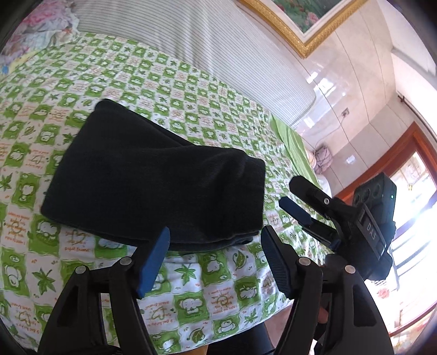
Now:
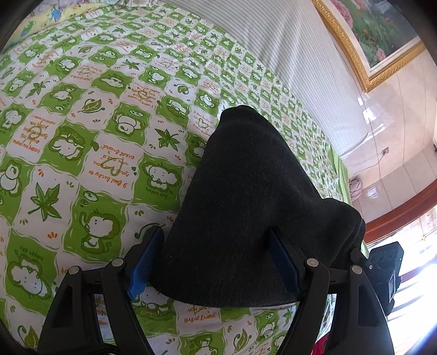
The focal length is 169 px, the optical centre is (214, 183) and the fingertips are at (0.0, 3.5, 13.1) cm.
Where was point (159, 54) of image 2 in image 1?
[74, 82]
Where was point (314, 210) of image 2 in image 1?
[150, 156]
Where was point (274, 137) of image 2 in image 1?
[119, 112]
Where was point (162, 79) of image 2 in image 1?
[73, 100]
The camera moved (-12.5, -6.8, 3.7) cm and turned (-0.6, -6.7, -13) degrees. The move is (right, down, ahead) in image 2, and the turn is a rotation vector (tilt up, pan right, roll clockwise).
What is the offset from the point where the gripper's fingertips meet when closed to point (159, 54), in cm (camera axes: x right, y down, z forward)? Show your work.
Same point in image 1: (74, 82)
Lens distortion: too large to triangulate
Estimated depth ≈ 19.9 cm
Right of the camera ≈ -8.8 cm
Down from the camera ≈ -20.5 cm
Offset = (right, down, depth) − fingertips = (-8.8, -20.5, 19.9) − (0.0, 3.5, 13.1) = (-8.8, -24.0, 6.8) cm
If I closed now, would that point be between the fingertips? no
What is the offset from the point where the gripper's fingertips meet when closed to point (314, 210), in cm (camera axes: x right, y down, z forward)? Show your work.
Same point in image 1: (150, 156)
Lens distortion: too large to triangulate
Estimated depth ≈ 13.1 cm
Right of the camera ≈ 8.9 cm
Down from the camera ≈ 2.4 cm
Offset = (right, down, depth) − fingertips = (8.9, 2.4, 13.1) − (0.0, 3.5, 13.1) = (8.9, -1.1, 0.0) cm
If I closed now, would that point be between the fingertips? no
